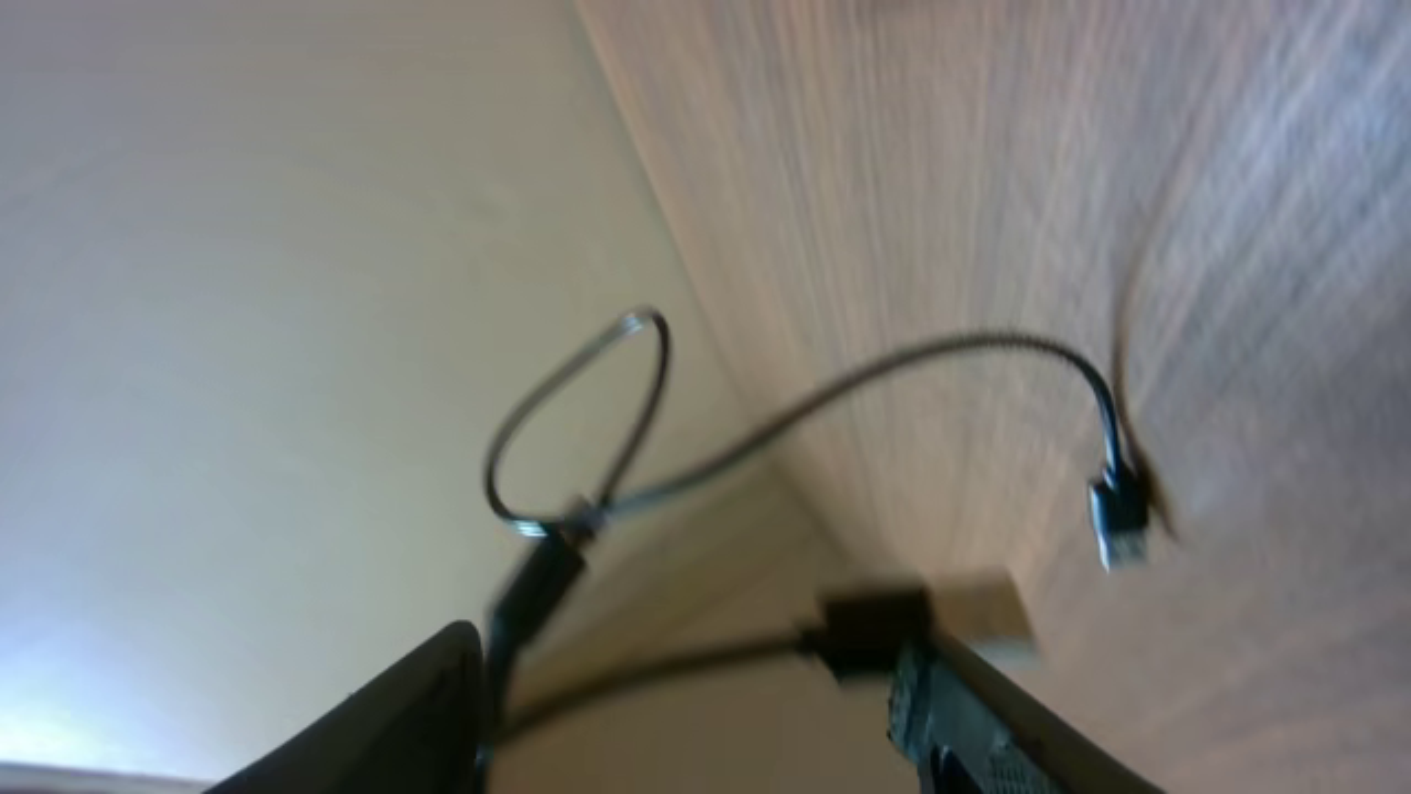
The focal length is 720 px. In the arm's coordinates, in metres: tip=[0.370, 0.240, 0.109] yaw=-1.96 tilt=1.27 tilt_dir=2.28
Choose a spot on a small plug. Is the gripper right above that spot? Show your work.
Small plug: at (1114, 492)
Where the gripper would land: (1380, 177)
Gap right in the picture ≈ 0.051 m (as if seen from straight overhead; perspective puts the point's pixel left of the landing spot)
Gap up in the picture ≈ -0.114 m
Picture right, in the arm's axes = (cos(yaw), sin(yaw)) = (cos(-1.96), sin(-1.96)) = (-0.379, -0.925)
Picture up, in the arm's axes = (-sin(yaw), cos(yaw)) = (0.925, -0.379)
Move = gap right · picture right + gap up · picture up = 0.051 · (-0.379, -0.925) + (-0.114) · (0.925, -0.379) = (-0.125, -0.004) m
Goal = tip + move = (0.370, 0.240) + (-0.125, -0.004) = (0.245, 0.236) m
Distance to move = √((-0.125)² + (-0.004)²) = 0.125 m
Lined up (within 0.02 m)? 0.125 ≥ 0.02, so no
